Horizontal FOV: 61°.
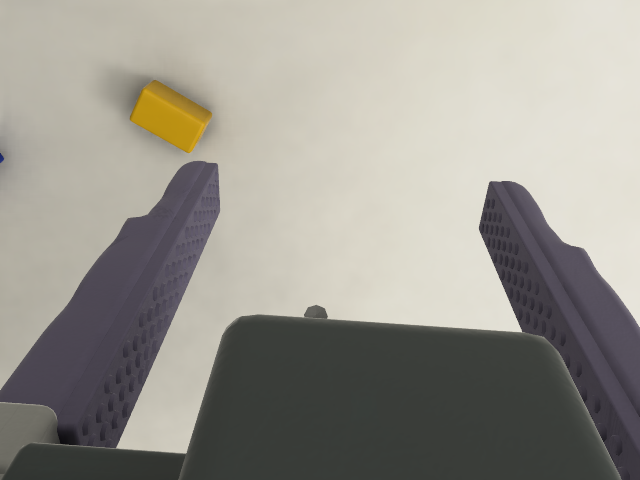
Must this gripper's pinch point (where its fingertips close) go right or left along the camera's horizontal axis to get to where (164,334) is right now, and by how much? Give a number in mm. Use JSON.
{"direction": "left", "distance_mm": 44}

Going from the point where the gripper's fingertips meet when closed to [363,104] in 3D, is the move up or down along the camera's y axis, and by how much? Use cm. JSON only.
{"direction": "up", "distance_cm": 5.8}

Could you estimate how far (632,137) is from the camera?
0.29 metres

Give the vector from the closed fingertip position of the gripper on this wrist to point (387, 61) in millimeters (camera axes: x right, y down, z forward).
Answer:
(25, -77, 108)

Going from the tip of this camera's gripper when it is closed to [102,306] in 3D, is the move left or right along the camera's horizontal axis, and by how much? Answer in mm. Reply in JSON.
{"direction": "left", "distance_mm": 50}

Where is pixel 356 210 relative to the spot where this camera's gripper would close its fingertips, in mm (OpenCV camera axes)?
(12, -4, 151)

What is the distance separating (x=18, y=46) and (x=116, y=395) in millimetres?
258

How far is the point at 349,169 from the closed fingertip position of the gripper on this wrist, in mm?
141

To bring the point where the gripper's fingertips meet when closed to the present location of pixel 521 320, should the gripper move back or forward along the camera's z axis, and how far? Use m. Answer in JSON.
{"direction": "back", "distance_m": 0.039}

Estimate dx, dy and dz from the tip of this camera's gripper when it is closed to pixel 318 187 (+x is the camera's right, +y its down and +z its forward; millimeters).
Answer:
(-10, -17, 145)

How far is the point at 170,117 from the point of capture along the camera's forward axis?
0.902 feet

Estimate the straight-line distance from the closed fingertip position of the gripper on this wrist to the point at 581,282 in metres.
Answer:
0.07

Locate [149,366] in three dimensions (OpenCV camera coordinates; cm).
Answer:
(-3.5, 2.6, 11.0)

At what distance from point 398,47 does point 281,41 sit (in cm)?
5.9

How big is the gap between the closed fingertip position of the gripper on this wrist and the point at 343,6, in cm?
13.8

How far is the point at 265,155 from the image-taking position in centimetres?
30.4

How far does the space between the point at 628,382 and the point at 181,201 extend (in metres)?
0.10

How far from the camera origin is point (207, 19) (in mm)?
270

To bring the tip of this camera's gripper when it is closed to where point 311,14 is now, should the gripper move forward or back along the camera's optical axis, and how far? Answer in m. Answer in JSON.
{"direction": "forward", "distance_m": 0.099}

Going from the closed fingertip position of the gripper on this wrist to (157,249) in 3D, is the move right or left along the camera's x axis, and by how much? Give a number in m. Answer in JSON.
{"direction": "left", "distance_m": 0.045}
